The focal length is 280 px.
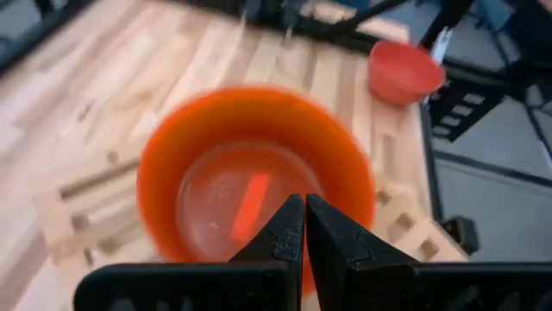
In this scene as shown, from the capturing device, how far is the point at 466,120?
751mm

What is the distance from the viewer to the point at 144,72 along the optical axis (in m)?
0.519

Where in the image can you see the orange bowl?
(250, 176)

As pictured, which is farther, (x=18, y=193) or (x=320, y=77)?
(x=320, y=77)

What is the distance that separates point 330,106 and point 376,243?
51.8cm

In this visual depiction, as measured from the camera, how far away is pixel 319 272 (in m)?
0.084

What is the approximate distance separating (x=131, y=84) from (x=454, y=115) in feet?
2.560

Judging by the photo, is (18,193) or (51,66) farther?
(51,66)

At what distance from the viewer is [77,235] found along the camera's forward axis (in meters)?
0.191

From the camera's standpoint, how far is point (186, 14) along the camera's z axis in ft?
2.116

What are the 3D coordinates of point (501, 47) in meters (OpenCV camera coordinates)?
(2.243, -1.107, 2.779)

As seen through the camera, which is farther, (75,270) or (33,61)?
(33,61)

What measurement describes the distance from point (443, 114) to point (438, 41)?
227 mm

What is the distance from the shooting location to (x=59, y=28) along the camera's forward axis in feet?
1.773

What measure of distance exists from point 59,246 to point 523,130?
3.084 metres

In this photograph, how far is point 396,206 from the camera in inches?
10.02

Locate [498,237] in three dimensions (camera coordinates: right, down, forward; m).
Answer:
(1.350, 0.484, 1.693)

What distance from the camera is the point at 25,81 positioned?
0.458 metres
